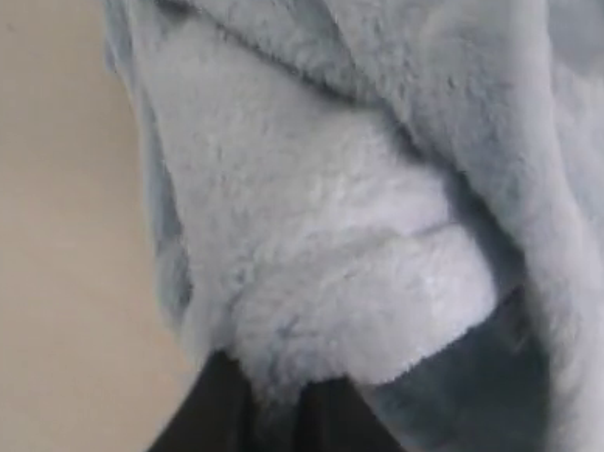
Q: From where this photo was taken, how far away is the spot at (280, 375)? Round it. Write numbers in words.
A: Ten centimetres.
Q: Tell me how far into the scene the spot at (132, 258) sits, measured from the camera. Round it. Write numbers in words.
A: Thirty-one centimetres.
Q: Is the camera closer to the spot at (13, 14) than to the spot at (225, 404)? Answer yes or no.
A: No.
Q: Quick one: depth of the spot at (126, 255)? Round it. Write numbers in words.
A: Thirty-one centimetres.
